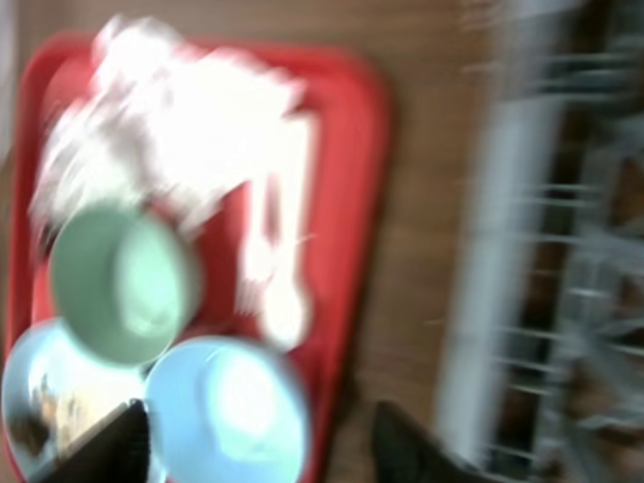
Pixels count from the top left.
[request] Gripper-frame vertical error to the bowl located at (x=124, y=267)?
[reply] It's 93 mm down in the gripper's frame.
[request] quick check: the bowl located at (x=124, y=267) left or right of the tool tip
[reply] Going by the photo, left.
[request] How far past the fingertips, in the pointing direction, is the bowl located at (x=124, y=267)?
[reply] Close to 259 mm.
